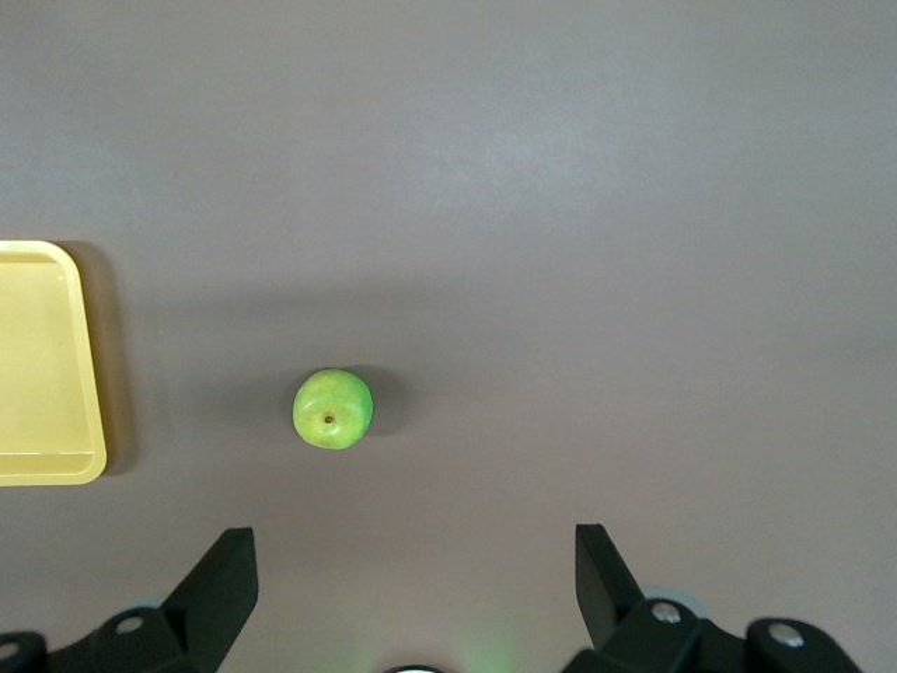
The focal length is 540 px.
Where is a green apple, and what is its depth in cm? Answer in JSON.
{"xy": [331, 408], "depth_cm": 53.6}
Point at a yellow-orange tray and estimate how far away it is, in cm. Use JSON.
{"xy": [42, 363], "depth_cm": 58.6}
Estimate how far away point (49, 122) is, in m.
0.533
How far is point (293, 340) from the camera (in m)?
0.587
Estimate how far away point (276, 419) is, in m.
0.607
